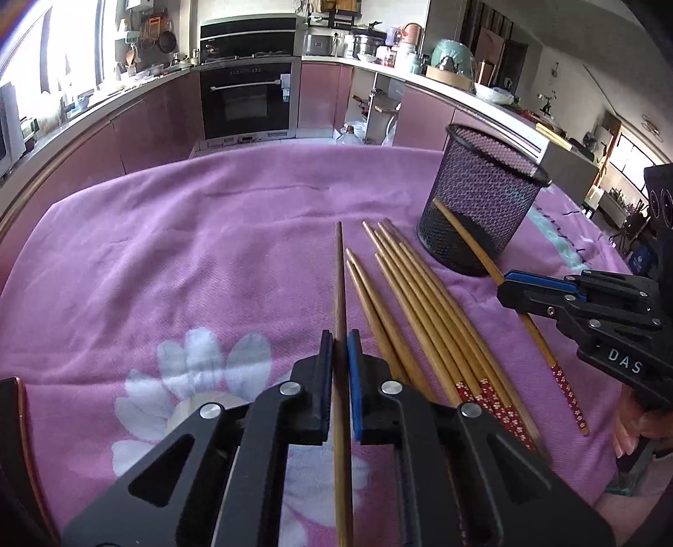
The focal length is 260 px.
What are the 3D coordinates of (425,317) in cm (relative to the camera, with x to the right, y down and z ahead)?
(5.5, 2.8, 15.3)

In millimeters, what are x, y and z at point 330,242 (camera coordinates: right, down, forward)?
(-6, -22, 192)

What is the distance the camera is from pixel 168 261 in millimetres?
160

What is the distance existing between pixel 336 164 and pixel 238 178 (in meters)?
0.106

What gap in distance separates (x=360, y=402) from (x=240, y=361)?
3.02 inches

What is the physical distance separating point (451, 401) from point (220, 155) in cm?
30.4

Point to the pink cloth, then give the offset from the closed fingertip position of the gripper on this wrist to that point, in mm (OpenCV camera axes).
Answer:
(210,252), offset (-92, -49, 41)

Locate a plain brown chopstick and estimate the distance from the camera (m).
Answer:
(340, 273), 0.161 m

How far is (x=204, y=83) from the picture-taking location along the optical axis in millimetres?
1418

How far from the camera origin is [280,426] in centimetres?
6.4

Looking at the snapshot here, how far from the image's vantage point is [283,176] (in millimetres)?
241

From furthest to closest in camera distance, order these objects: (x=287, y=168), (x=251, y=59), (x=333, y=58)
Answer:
(x=333, y=58) → (x=251, y=59) → (x=287, y=168)

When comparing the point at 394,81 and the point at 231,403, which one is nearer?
the point at 231,403

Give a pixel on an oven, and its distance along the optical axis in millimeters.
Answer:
(248,100), 1684 millimeters

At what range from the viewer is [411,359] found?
0.135 meters

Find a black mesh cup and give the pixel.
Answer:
(483, 197)

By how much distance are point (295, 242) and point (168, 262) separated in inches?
3.85

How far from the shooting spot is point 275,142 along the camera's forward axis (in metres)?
2.006

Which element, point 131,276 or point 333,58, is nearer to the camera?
point 131,276

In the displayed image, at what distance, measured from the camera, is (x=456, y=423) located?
0.210ft

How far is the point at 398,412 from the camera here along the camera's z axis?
70 millimetres
